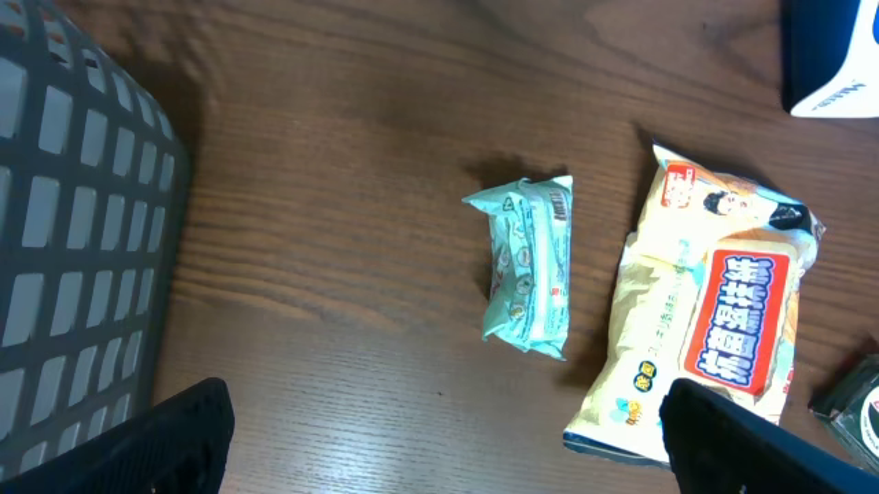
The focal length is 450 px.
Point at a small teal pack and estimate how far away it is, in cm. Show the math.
Pixel: (526, 206)
Edges: (517, 183), (517, 347)
Size in pixels = 347 - 183 = 164 px
Real size ≈ 10.6 cm
Distance = focal length * real size / size in pixels = 450 * 10.6 / 164 = 29.1 cm
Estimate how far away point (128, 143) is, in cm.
22.2
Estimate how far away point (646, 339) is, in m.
0.281
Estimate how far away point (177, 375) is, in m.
0.303
